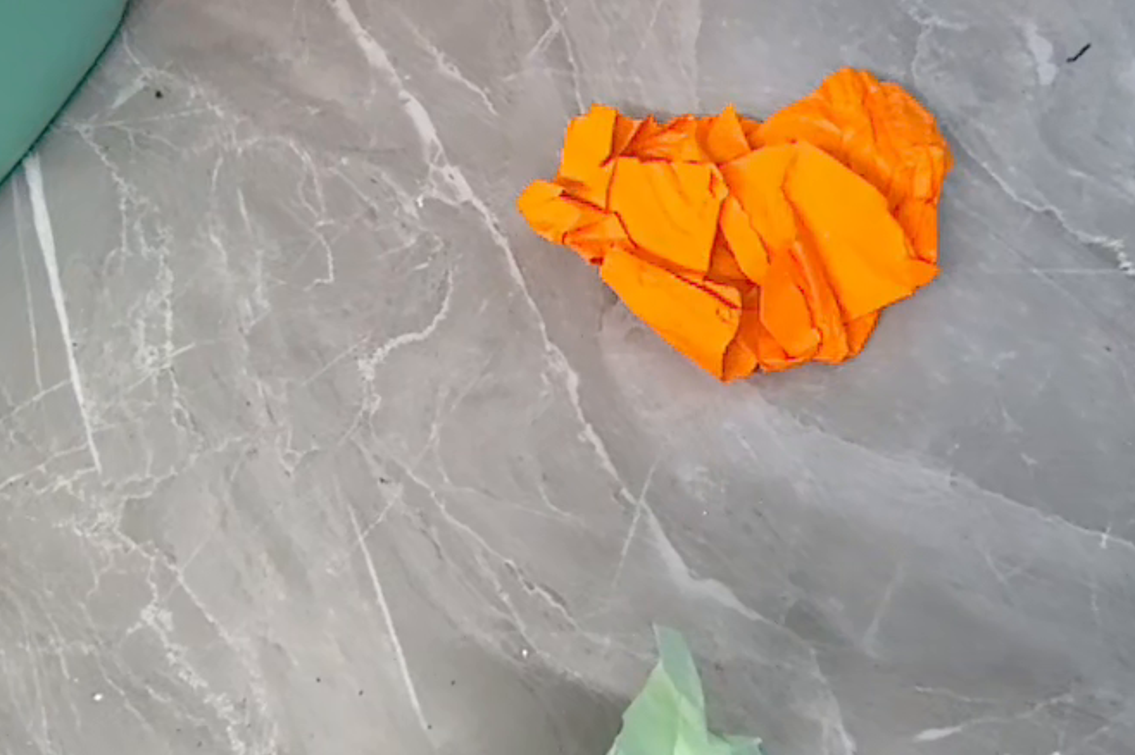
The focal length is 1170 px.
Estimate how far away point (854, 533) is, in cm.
31.2
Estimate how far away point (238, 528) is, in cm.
32.9
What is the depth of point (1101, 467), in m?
0.314
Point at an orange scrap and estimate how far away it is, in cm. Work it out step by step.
Position in the image: (763, 233)
Edge pixels: (584, 255), (936, 203)
Size in the image = √((936 - 584)² + (255 - 203)²) = 356 px
True size ≈ 10.1 cm
Distance from the camera = focal length × true size / size in the image = 1170 × 10.1 / 356 = 33.2 cm
